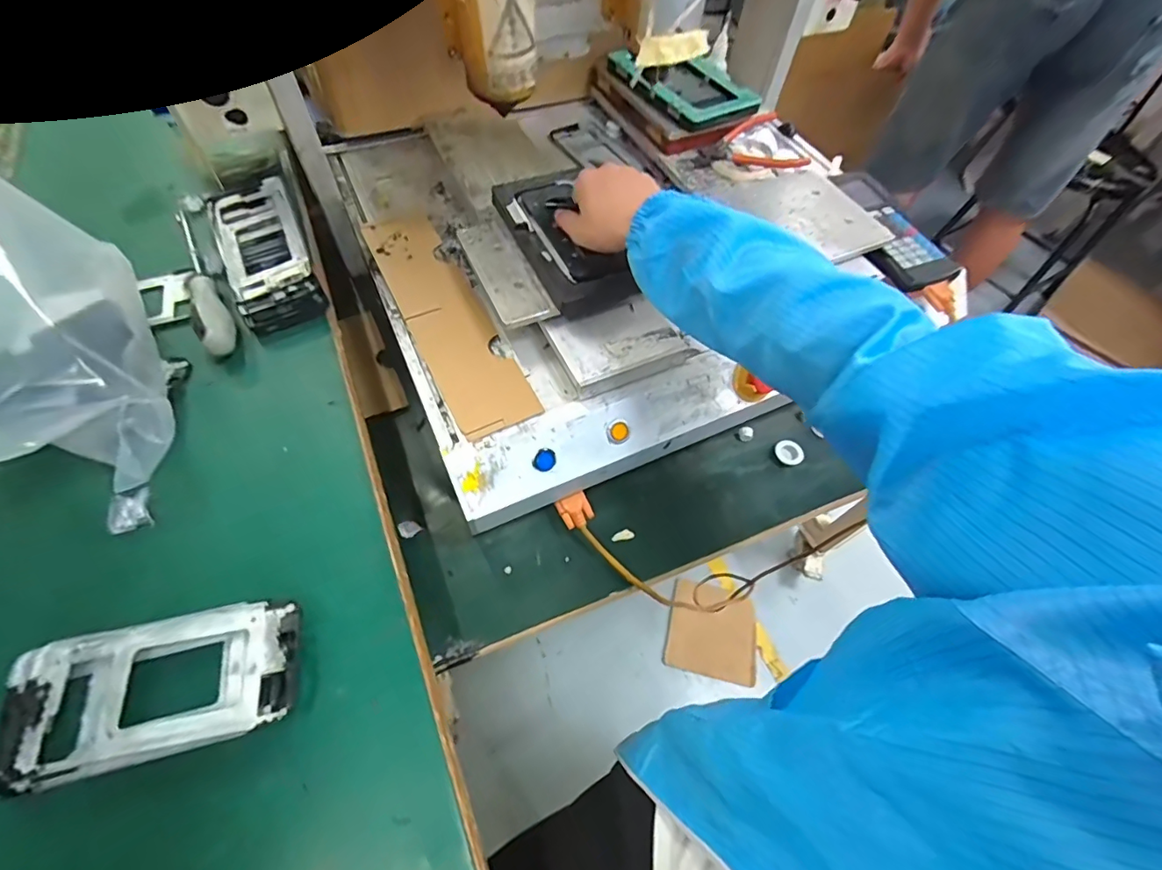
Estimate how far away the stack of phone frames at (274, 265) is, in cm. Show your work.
Edges: (242, 189), (290, 327)
Physical size ≈ 14.9 cm
Apparent size = √((290 − 242)² + (327 − 189)²) = 146 px
Focal length ≈ 500 px
Depth = focal length × physical size / apparent size = 500 × 14.9 / 146 = 51.0 cm
